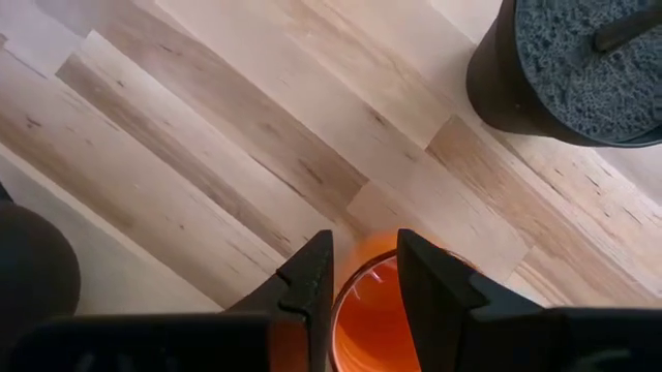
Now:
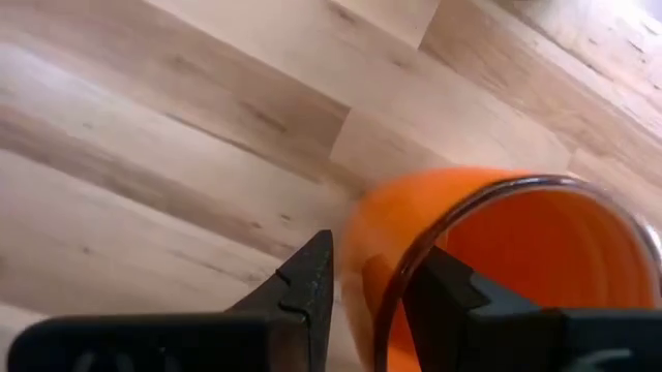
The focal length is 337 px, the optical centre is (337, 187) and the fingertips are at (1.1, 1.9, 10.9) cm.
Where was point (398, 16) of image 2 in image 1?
[415, 126]
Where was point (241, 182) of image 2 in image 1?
[285, 209]
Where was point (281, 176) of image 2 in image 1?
[311, 212]
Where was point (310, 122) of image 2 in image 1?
[340, 182]
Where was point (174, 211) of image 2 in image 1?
[239, 218]
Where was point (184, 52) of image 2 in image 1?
[272, 122]
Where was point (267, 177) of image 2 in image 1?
[302, 210]
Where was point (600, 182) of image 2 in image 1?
[550, 276]
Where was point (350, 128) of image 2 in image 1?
[365, 192]
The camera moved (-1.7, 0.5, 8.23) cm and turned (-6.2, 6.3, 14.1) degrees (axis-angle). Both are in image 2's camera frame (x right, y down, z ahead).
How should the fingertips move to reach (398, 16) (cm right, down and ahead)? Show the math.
Same point in image 1: (415, 126)
Lens distortion: small
With the camera's turn undone = (415, 126) rotated by (6.2, -6.3, -14.1) degrees = (357, 76)
Disparity in y = 76 - 16 = 60 px
Pixels from centre = 76 - 187 = -111 px
Depth = (focal length * move down - pixels from centre * move ahead) / disparity = (337 * 0.5 - (-111) * 8.23) / 60 = (168.5 - (-913.53)) / 60 = 1082.03 / 60 = 18.0 cm
Right of the camera = (x - centre x) * depth / focal length = (398 - 337) * 18.0 / 337 = 3.3 cm
Down from the camera = (y - centre y) * depth / focal length = (16 - 187) * 18.0 / 337 = -9.1 cm
From the fingertips = (right, down, depth) - fingertips = (3.3, -9.1, 18.0) - (1.1, 1.9, 10.9) = (2.2, -11.0, 7.1) cm
Between the fingers? no
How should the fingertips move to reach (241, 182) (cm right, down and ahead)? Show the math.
Same point in image 1: (285, 209)
Lens distortion: small
With the camera's turn undone = (285, 209) rotated by (6.2, -6.3, -14.1) degrees = (249, 190)
Disparity in x = 249 - 241 = 8 px, too small to triangulate
Estimated depth ~ 17.0 cm
Right of the camera = (x - centre x) * depth / focal length = (241 - 337) * 17.0 / 337 = -4.8 cm
Down from the camera = (y - centre y) * depth / focal length = (182 - 187) * 17.0 / 337 = -0.3 cm
From the fingertips = (right, down, depth) - fingertips = (-4.8, -0.3, 17.0) - (1.1, 1.9, 10.9) = (-5.9, -2.2, 6.1) cm
Between the fingers? no
